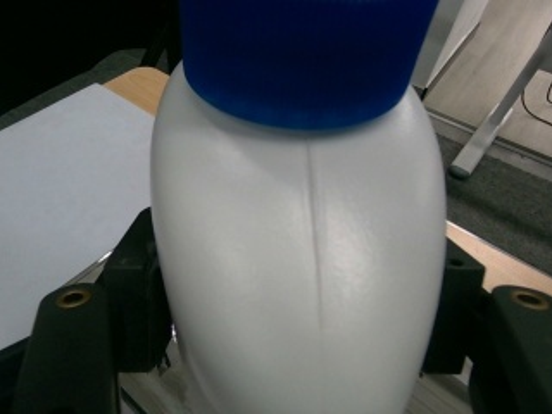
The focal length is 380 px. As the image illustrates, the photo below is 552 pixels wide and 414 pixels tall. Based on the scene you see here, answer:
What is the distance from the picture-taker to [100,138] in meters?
0.374

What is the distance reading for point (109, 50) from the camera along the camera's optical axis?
1.499m

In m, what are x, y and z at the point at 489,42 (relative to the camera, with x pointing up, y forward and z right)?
(0.829, 1.978, 1.063)

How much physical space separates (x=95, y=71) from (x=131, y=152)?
137.1cm

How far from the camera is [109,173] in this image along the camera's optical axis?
13.64 inches

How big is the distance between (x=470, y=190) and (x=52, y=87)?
1.592 metres

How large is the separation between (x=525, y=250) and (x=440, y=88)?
0.808 metres

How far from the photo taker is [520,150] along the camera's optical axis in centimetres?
144.5

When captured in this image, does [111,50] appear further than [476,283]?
Yes

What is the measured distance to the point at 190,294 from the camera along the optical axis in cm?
6.5

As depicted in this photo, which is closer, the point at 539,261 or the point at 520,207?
the point at 539,261

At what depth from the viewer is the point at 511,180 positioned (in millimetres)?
1344

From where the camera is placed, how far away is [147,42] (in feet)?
4.854

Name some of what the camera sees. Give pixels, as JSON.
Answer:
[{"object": "blue cap", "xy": [307, 56]}]

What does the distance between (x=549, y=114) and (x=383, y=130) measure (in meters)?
1.906

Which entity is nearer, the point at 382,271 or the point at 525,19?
the point at 382,271

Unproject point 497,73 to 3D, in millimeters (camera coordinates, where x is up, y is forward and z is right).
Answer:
(607, 1790, 998)

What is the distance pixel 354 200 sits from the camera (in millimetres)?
67
